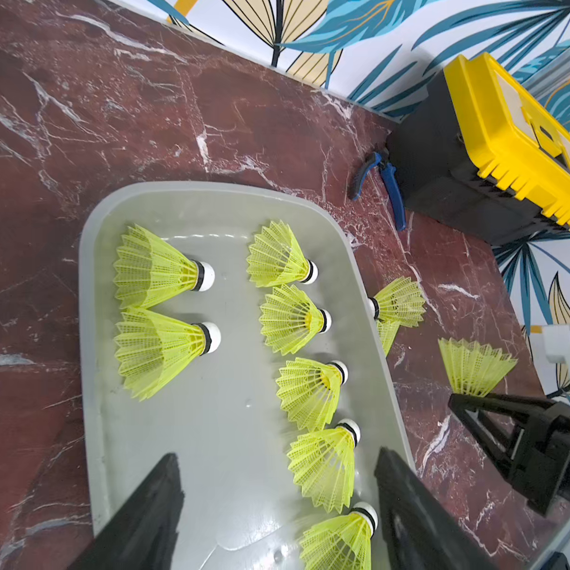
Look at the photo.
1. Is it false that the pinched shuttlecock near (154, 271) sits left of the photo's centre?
no
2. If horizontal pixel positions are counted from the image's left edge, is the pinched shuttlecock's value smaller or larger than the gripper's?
smaller
